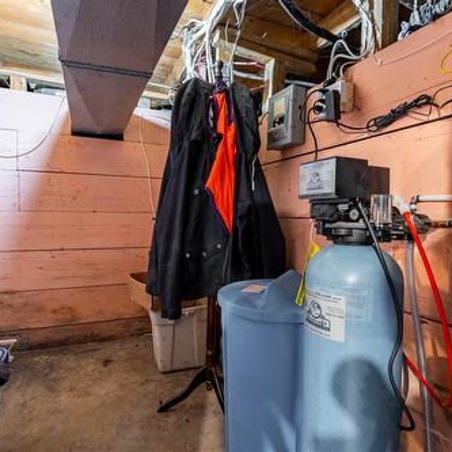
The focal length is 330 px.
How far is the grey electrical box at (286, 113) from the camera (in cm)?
143.3
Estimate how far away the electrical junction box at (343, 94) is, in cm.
117.3
